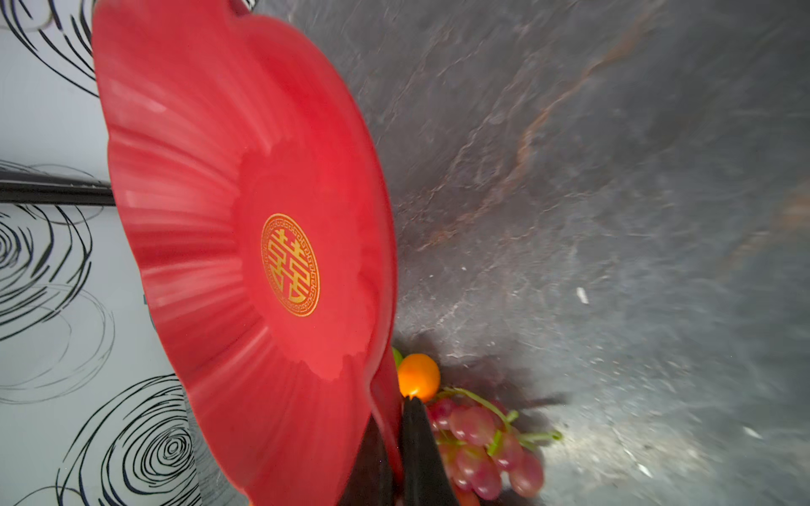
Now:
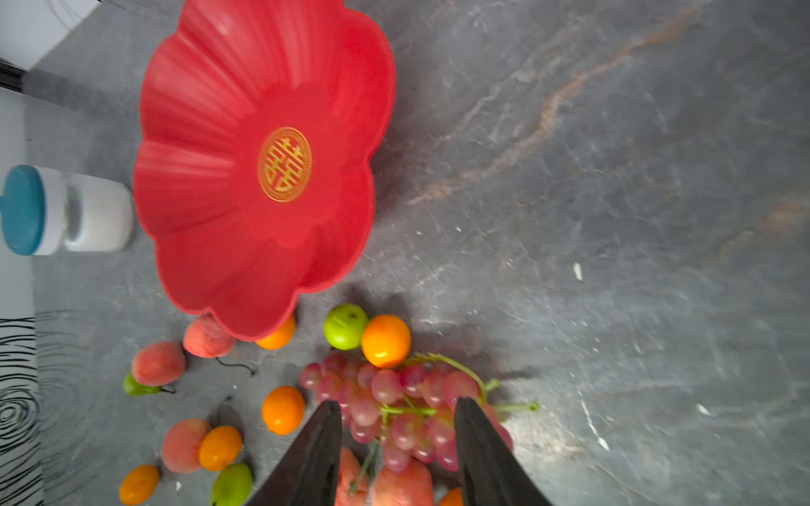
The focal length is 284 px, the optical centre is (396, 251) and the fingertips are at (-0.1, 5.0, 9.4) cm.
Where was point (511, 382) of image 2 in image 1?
[538, 409]
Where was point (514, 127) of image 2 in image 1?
[494, 167]
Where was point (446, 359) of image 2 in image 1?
[467, 392]
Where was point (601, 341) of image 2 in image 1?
[620, 364]
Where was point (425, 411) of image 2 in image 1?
[458, 443]
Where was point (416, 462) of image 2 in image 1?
[459, 489]
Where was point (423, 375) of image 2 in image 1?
[449, 409]
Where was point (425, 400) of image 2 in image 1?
[453, 434]
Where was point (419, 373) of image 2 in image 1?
[446, 407]
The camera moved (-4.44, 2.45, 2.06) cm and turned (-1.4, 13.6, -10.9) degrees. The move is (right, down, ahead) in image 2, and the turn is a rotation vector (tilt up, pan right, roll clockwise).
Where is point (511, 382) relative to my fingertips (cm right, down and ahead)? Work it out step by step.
Match in image 1: (538, 409)
Lens distortion: small
Without the rotation = (538, 409) rotated by (1.4, -13.6, 10.9) degrees = (432, 405)
Disparity in x = 432 − 511 = -79 px
Pixels from centre = 432 − 396 = 36 px
Depth = (focal length × move right − pixels from centre × move ahead) / disparity = (284 × (-4.44) − 36 × 2.06) / (-79) = (-1260.96 − 74.16) / (-79) = -1335.12 / (-79) = 16.9 cm
Right of the camera ≈ 6.8 cm
Down from the camera ≈ 7.3 cm
Offset = (right, down, depth) − fingertips = (6.8, 7.3, 16.9) − (-0.1, 5.0, 9.4) = (6.9, 2.3, 7.5) cm
Would closing now pinch that exact spot? no
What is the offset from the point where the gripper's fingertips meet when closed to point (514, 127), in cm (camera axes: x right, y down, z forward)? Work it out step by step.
Match in image 1: (494, 167)
Lens distortion: small
Without the rotation = (494, 167) rotated by (1.4, -13.6, 10.9) degrees = (438, 177)
Disparity in x = 438 − 514 = -76 px
Pixels from centre = 438 − 396 = 42 px
Depth = (focal length × move right − pixels from centre × move ahead) / disparity = (284 × (-4.44) − 42 × 2.06) / (-76) = (-1260.96 − 86.52) / (-76) = -1347.48 / (-76) = 17.7 cm
Right of the camera ≈ 7.4 cm
Down from the camera ≈ -7.3 cm
Offset = (right, down, depth) − fingertips = (7.4, -7.3, 17.7) − (-0.1, 5.0, 9.4) = (7.5, -12.3, 8.3) cm
Would closing now pinch that exact spot? no
